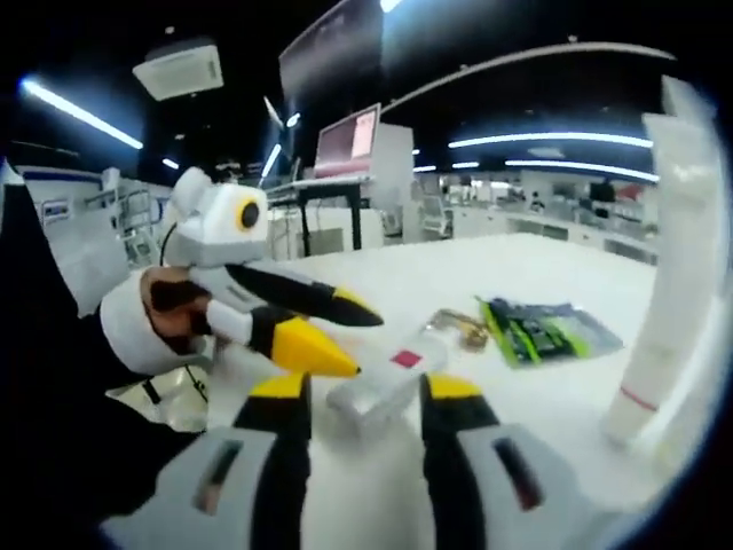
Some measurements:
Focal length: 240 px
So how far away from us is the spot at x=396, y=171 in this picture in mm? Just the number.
4536
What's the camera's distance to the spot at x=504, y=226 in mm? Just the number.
2337
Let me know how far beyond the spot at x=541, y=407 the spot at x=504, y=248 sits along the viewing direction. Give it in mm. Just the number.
504
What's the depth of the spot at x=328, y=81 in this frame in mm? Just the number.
631
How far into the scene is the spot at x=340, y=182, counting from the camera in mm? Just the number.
590
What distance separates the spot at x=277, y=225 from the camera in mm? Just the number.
1641
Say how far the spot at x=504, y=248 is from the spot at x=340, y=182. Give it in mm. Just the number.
498
